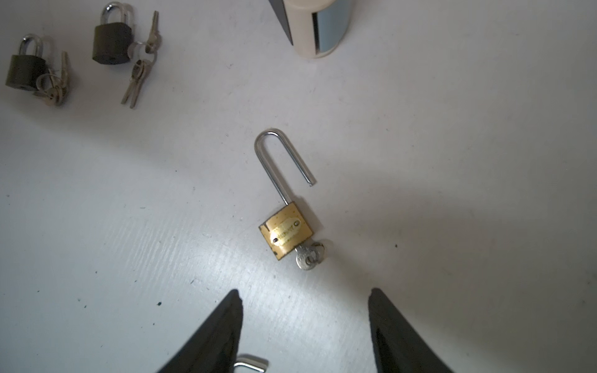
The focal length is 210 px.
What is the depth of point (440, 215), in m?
0.137
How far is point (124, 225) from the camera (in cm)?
17.5
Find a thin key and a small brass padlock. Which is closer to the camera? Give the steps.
Thin key: pixel (140, 65), depth ≈ 18.3 cm
Small brass padlock: pixel (284, 229), depth ≈ 14.0 cm
Compare the depths: 14.0 < 18.3
Closer to the camera: small brass padlock
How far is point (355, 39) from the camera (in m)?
0.156
